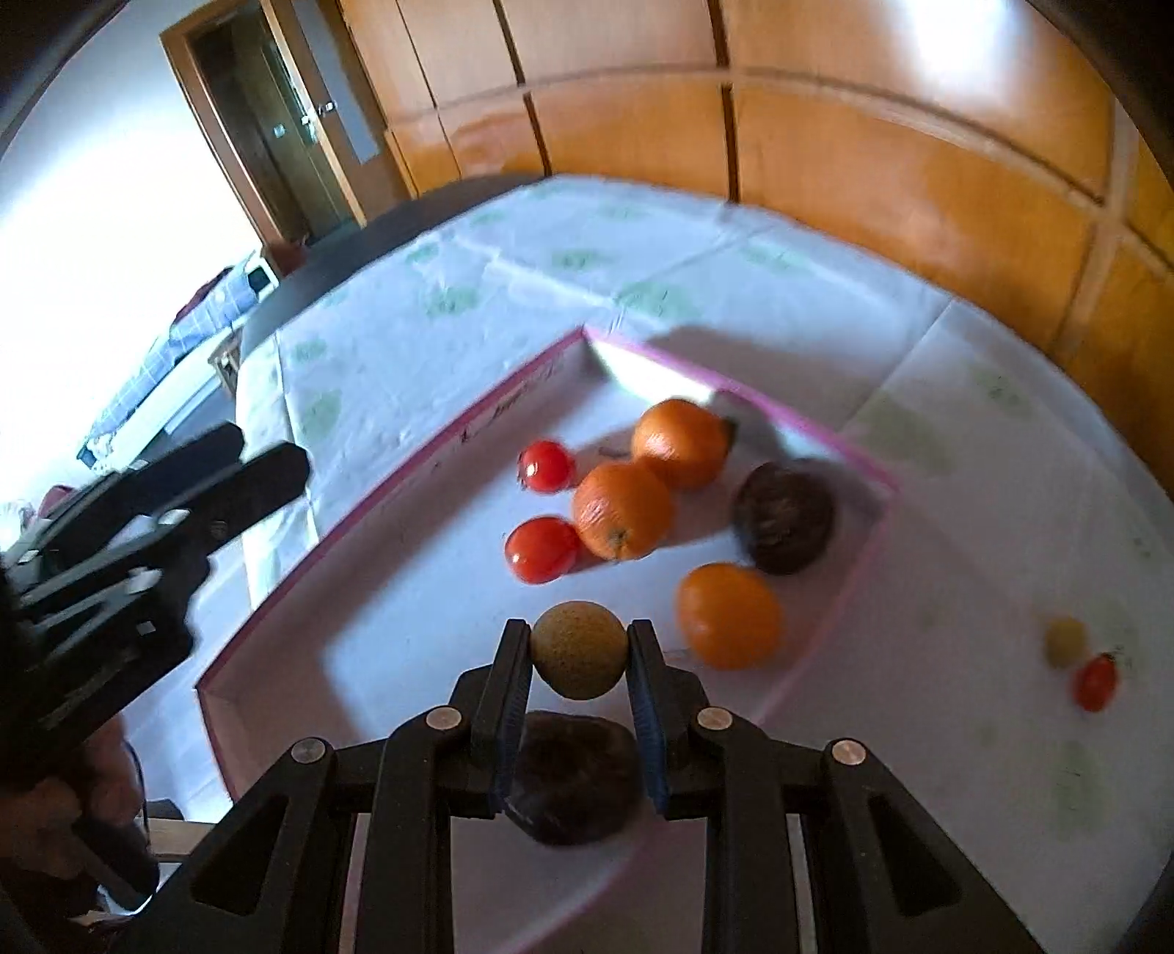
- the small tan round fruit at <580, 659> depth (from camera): 10 cm.
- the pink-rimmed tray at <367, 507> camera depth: 20 cm.
